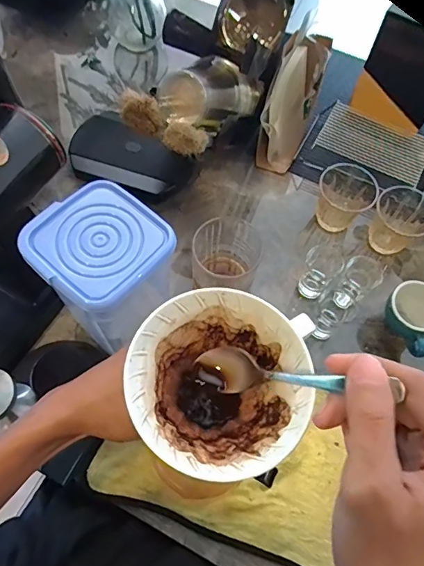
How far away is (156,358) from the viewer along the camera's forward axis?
28.9cm

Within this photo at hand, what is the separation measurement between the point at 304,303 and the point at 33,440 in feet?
1.29

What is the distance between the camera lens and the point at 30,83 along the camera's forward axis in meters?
0.73

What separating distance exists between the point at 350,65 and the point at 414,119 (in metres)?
0.16

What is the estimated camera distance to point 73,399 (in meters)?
0.31

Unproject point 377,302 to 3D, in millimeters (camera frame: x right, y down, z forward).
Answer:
(213, 25, 571)

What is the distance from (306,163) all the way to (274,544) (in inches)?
20.02

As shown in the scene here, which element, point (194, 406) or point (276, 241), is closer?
point (194, 406)

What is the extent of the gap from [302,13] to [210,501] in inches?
23.81

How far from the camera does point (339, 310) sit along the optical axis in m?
0.56

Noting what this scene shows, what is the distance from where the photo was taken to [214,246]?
55.5cm

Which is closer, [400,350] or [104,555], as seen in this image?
[104,555]

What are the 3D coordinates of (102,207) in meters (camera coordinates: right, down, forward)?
(-0.097, -0.067, 0.393)

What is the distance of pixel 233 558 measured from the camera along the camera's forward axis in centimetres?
44.5

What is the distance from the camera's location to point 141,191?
24.78 inches

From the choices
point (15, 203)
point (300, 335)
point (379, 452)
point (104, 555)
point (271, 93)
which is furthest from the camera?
point (271, 93)

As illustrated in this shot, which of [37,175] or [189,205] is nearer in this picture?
[37,175]

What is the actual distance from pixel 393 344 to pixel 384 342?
0.040ft

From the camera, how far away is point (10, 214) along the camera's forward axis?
0.44 metres

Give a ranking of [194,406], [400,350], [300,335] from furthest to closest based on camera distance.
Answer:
[400,350], [194,406], [300,335]

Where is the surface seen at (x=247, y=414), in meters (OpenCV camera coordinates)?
(0.024, 0.091, 0.306)

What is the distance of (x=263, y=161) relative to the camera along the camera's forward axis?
67.1 cm

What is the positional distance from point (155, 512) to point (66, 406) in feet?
0.73
